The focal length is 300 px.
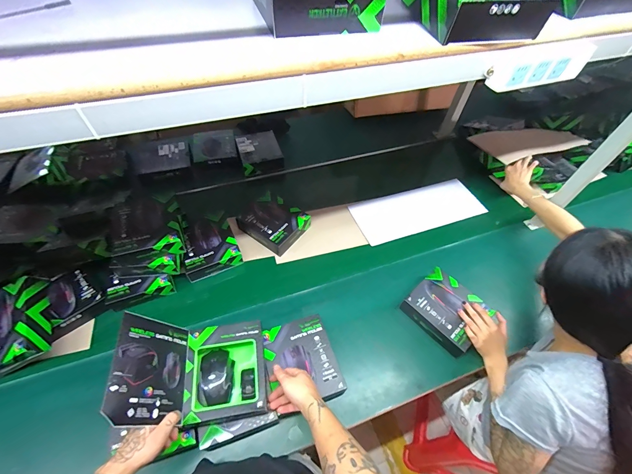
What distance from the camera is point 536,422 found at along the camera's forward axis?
54.7 centimetres

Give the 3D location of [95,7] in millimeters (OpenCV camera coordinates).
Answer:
(-430, -449, 581)

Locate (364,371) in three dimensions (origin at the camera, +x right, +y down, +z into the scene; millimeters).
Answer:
(118, 332, 734)

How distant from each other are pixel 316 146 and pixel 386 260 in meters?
0.65

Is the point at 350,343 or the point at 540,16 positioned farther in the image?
the point at 350,343

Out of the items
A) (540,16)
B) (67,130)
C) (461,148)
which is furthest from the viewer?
(461,148)

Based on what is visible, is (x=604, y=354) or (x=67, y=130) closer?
(x=67, y=130)

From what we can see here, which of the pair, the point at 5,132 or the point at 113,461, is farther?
the point at 113,461

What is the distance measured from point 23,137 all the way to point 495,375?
0.94m

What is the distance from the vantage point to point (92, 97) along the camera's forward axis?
0.31 m

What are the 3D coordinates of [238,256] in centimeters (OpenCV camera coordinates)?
(-22.0, 5.5, 85.0)

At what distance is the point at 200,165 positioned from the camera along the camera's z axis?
106.0cm

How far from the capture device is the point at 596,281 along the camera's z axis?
0.46 m

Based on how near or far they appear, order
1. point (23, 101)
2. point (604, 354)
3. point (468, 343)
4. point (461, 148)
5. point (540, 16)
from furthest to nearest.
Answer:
1. point (461, 148)
2. point (468, 343)
3. point (604, 354)
4. point (540, 16)
5. point (23, 101)

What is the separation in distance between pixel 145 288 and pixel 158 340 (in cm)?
25.0

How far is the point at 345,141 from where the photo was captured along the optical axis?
1.35 m

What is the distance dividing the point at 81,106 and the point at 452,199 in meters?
1.05

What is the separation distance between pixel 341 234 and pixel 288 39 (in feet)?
2.05

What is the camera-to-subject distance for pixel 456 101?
1172 mm

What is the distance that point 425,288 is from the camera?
799 millimetres

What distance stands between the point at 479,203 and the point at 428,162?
0.37m

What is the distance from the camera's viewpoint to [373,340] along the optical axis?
2.604 ft

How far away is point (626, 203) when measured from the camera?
1115 mm
